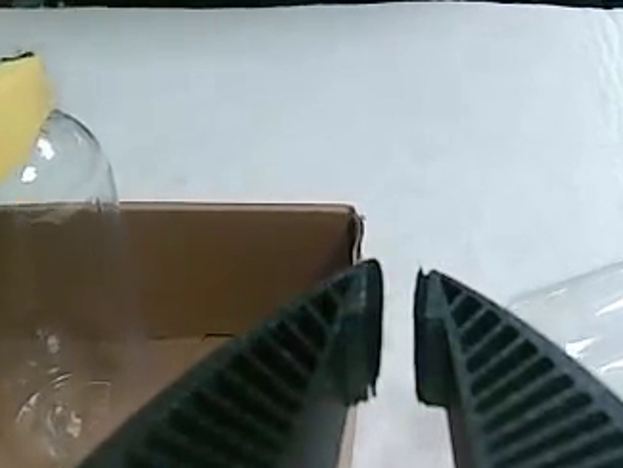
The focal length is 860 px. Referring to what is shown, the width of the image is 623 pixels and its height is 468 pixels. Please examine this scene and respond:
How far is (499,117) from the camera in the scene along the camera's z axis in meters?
0.361

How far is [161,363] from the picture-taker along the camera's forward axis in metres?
0.273

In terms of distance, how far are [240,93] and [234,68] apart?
0.023 meters

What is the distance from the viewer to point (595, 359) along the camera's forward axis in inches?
10.21

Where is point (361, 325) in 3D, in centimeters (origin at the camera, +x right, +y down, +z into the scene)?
(0.7, 1.4, 13.1)

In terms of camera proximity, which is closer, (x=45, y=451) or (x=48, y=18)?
(x=45, y=451)

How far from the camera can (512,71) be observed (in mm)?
387

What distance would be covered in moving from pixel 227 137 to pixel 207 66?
61mm

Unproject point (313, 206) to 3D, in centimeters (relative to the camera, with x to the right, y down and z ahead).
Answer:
(0.1, -0.8, 24.0)

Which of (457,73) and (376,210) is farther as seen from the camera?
(457,73)

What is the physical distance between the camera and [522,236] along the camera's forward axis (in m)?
0.304

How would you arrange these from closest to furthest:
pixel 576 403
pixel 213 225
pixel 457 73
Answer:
pixel 576 403 < pixel 213 225 < pixel 457 73

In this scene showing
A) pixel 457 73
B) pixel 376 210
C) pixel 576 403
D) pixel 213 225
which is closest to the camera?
pixel 576 403

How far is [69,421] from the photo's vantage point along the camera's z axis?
0.806 ft

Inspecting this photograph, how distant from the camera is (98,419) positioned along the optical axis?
249 mm

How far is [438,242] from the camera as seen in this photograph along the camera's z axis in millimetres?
306

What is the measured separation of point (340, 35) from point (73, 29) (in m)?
0.135

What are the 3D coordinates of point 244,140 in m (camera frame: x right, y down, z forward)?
(-0.028, -0.039, 0.366)

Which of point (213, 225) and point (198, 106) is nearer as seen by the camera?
point (213, 225)

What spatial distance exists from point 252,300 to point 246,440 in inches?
6.52

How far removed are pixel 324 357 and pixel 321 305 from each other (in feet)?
0.049

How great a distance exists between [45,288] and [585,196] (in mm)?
195

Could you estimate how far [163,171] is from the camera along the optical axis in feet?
1.168
